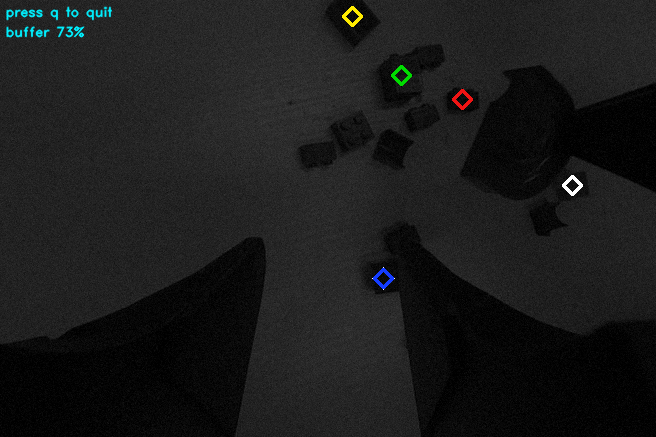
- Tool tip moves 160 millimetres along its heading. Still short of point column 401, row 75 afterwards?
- No
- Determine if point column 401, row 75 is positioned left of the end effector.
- No
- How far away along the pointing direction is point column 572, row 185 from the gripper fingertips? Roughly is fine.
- 95 millimetres
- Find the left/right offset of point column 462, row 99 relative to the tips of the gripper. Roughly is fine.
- 65 millimetres to the right
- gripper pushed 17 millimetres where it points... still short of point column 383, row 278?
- Yes
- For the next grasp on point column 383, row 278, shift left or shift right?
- Right
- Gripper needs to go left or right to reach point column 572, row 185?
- Right
